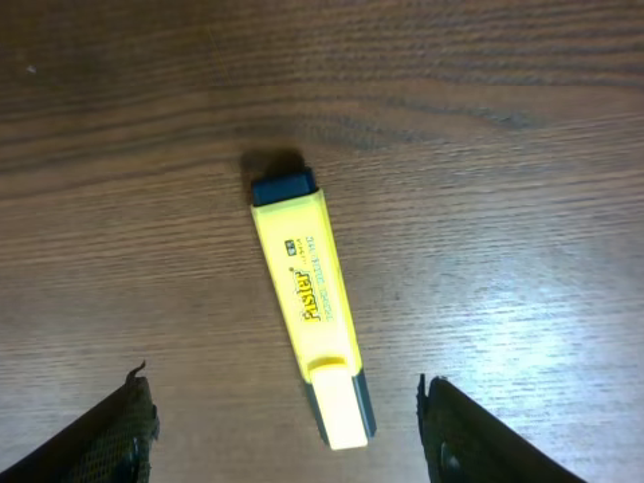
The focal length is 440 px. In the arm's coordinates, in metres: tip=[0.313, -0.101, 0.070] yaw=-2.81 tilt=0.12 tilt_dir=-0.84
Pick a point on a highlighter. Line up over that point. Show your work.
Highlighter: at (310, 287)
Where the gripper would land: (299, 279)
Gap right in the picture ≈ 0.004 m
Gap up in the picture ≈ -0.003 m
Picture right, in the arm's axes = (cos(yaw), sin(yaw)) = (cos(-2.81), sin(-2.81)) = (-0.946, -0.326)
Picture up, in the arm's axes = (-sin(yaw), cos(yaw)) = (0.326, -0.946)
Move = gap right × picture right + gap up × picture up = 0.004 × (-0.946, -0.326) + (-0.003) × (0.326, -0.946) = (-0.005, 0.002) m
Target = tip + move = (0.313, -0.101) + (-0.005, 0.002) = (0.308, -0.099) m
Length of the move = √((-0.005)² + 0.002²) = 0.005 m
Lined up before moving (within 0.02 m)? 0.005 < 0.02, so yes
